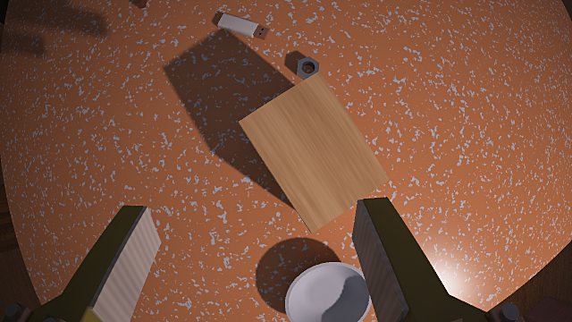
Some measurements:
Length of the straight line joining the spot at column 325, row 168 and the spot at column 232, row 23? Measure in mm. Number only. 168
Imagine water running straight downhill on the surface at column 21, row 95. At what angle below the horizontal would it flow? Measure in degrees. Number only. 0
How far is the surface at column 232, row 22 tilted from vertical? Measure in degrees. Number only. 88
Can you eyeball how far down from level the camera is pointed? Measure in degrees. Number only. 88
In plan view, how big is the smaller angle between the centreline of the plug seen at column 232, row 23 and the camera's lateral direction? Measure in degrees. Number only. 22
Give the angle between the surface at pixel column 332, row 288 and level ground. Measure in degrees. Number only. 0
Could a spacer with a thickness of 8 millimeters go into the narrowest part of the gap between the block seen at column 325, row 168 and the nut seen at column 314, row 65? yes
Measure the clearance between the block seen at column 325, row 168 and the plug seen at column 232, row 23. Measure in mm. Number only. 70
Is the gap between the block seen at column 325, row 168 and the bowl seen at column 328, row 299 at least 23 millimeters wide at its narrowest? yes
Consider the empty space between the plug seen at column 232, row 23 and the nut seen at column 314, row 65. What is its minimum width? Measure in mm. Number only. 40
